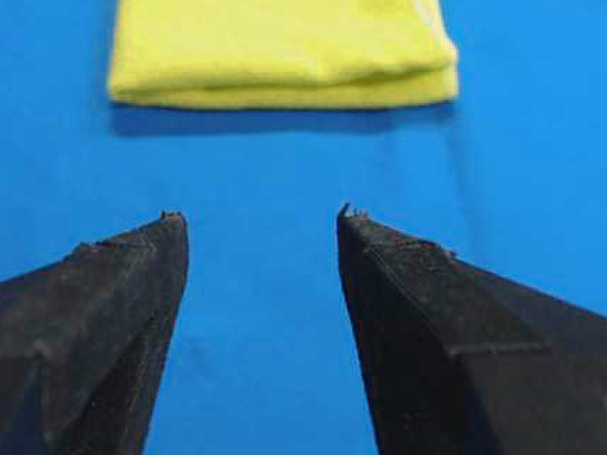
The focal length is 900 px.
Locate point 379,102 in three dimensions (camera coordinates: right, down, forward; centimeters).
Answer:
(3.2, -5.3, 37.9)

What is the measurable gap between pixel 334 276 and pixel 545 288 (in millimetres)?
78

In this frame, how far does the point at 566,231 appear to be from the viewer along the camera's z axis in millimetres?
351

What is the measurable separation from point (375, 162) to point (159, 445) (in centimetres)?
14.3

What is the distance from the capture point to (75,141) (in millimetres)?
365

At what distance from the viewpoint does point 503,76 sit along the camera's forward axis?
39.8 cm

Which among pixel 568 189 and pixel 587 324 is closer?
pixel 587 324

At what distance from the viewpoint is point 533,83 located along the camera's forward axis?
0.396 metres

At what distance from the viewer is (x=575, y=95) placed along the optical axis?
0.393m

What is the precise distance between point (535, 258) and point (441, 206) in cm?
4.1

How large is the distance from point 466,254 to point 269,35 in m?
0.127

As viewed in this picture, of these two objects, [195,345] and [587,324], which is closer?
[587,324]

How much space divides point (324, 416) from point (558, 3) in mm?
236

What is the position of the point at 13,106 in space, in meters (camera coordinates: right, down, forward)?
(-0.123, -0.051, 0.373)

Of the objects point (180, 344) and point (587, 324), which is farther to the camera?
point (180, 344)

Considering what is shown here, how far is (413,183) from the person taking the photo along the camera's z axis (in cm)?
36.2

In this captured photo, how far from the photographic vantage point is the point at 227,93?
376mm

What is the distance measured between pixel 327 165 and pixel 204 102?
5.9 cm

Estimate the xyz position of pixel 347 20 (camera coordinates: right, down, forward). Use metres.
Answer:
(0.019, -0.091, 0.392)

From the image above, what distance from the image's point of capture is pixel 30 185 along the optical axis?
0.352m

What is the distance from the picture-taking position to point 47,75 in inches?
15.13
